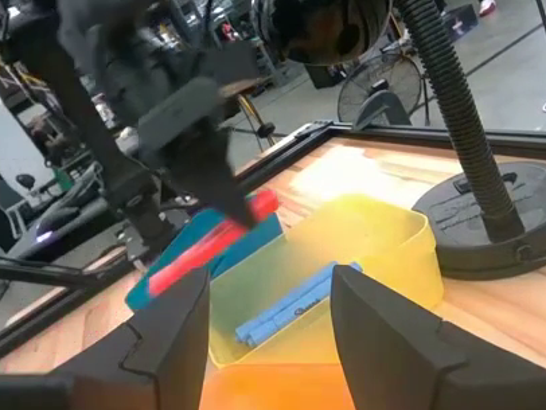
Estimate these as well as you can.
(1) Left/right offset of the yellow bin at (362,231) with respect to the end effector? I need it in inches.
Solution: Right 4.5in.
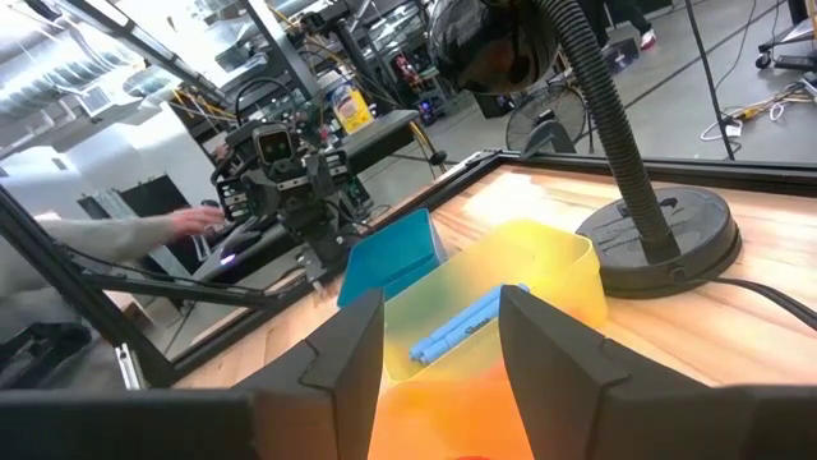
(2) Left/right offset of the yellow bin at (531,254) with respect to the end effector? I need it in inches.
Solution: Right 4.6in.
